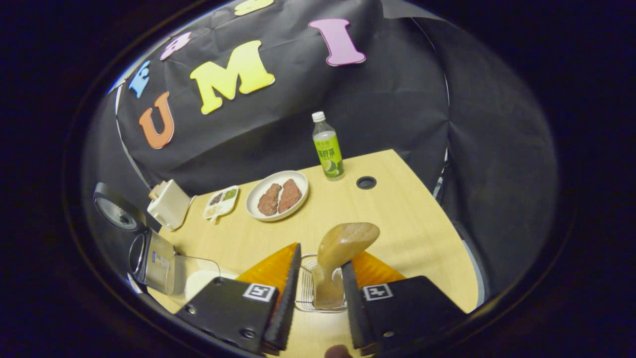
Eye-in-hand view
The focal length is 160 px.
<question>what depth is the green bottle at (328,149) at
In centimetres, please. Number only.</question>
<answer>40.2</answer>
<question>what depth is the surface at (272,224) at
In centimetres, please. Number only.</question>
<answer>39.3</answer>
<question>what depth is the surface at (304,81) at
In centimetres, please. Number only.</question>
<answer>49.8</answer>
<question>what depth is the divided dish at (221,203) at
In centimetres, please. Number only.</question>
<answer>51.8</answer>
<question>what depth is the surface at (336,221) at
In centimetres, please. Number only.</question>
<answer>35.1</answer>
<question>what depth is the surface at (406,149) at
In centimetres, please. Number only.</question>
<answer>68.2</answer>
